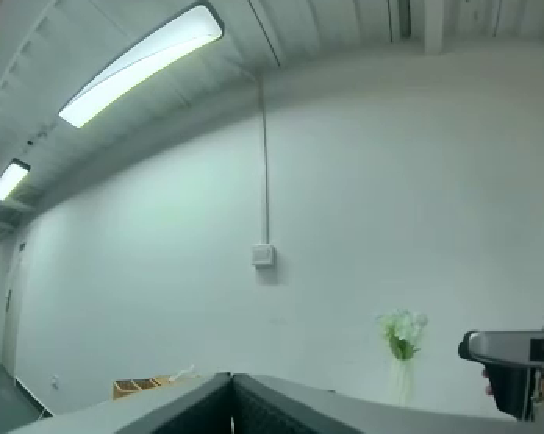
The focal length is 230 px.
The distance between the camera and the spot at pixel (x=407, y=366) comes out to five hundred forty-three millimetres.
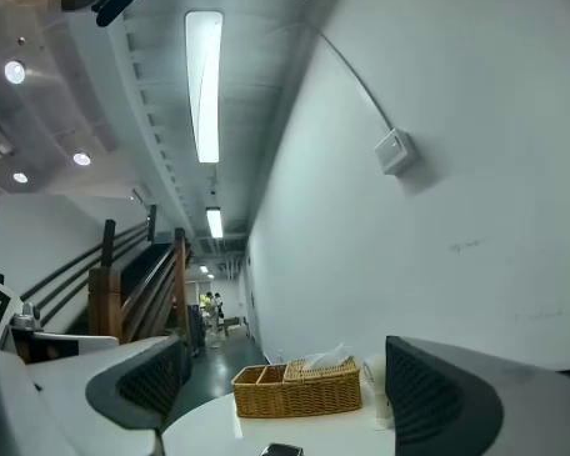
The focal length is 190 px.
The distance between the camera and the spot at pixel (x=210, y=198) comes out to three thousand forty-eight millimetres.
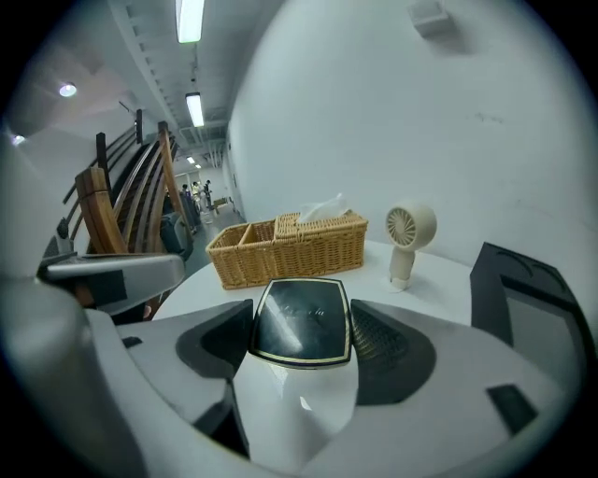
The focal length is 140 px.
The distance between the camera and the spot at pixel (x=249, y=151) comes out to one thousand five hundred forty-six millimetres.
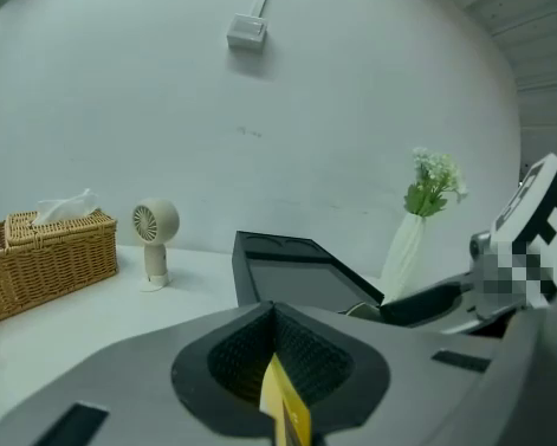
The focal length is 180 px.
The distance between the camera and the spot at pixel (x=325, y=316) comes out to ninety millimetres.
